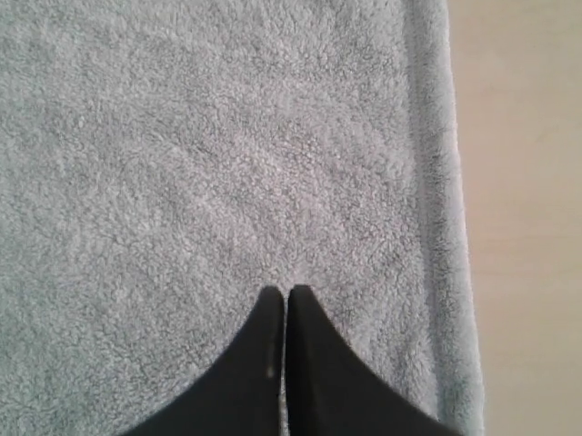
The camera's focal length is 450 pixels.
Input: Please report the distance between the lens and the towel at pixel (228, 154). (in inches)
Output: Depth: 9.2 in.
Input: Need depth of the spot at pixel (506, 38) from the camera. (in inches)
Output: The depth is 9.9 in.
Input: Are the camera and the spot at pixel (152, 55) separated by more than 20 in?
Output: nope
